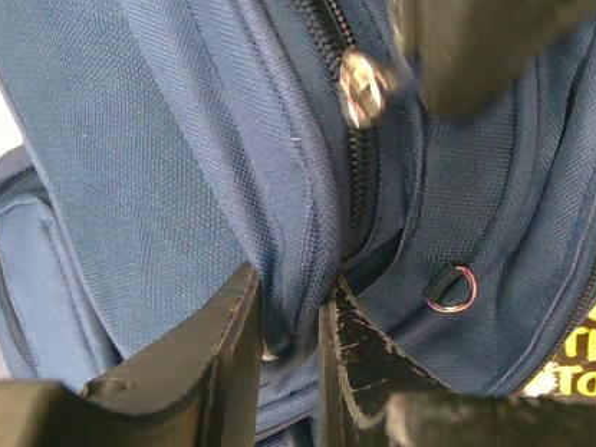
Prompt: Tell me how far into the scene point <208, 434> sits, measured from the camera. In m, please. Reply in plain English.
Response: In camera coordinates, point <208, 434> has a depth of 0.063 meters.

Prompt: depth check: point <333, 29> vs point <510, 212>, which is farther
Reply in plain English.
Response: Given point <333, 29> and point <510, 212>, the farther one from the lens is point <510, 212>.

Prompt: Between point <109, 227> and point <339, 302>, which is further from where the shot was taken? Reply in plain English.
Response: Comparing how far point <339, 302> and point <109, 227> are from the camera, the farther is point <109, 227>.

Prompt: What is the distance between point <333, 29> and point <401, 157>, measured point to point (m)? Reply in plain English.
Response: Point <401, 157> lies at a distance from point <333, 29> of about 0.037 meters.

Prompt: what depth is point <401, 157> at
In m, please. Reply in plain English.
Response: The estimated depth of point <401, 157> from the camera is 0.136 meters.

